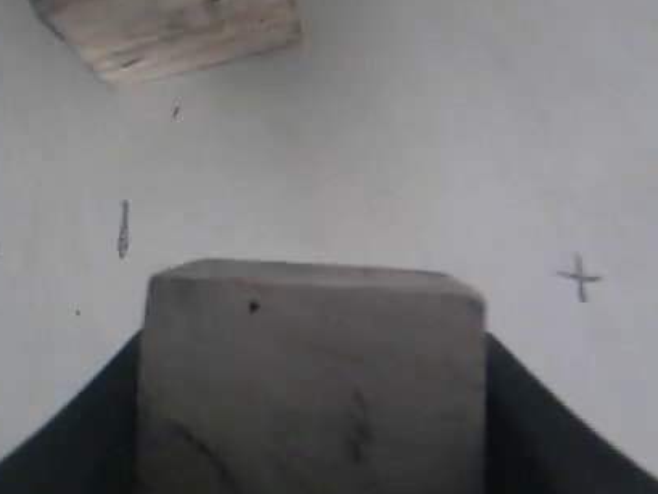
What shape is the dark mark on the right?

A cross, like a plus sign

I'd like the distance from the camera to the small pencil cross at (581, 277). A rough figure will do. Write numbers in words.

nineteen centimetres

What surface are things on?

A plain white or light grey surface

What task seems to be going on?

The gripper seems to be holding a wooden block to move or place it.

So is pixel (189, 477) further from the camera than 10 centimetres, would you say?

no

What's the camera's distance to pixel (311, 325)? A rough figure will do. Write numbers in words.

nine centimetres

